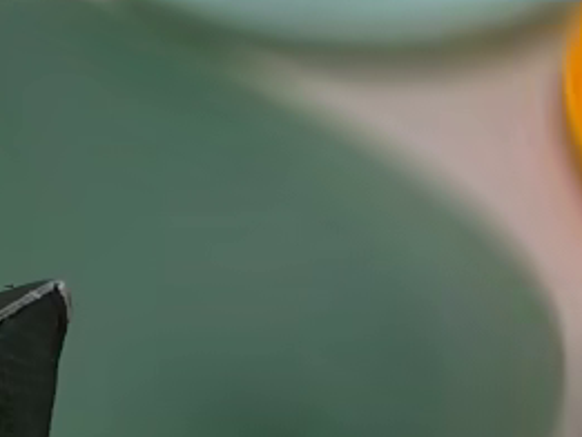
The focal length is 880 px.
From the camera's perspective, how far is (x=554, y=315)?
7.40 inches

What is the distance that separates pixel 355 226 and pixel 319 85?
0.060 meters

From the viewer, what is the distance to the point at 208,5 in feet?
0.849

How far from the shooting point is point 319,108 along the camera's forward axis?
0.801 feet

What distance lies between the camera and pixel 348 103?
246 mm

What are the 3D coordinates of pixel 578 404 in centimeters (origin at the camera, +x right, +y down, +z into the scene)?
(5.6, 3.6, 16.9)

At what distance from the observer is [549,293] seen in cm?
19.4

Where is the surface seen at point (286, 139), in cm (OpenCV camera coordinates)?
(-0.1, -2.1, 23.1)

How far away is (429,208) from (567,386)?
5.7 centimetres

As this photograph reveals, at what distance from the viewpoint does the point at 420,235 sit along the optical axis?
0.672ft

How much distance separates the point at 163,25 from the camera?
0.887ft

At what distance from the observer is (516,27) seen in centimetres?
27.5

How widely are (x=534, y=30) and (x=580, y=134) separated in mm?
70

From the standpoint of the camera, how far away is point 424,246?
0.202 meters

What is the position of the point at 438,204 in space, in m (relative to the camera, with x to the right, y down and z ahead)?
(0.036, -0.003, 0.214)

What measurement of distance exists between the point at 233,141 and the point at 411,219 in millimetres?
52
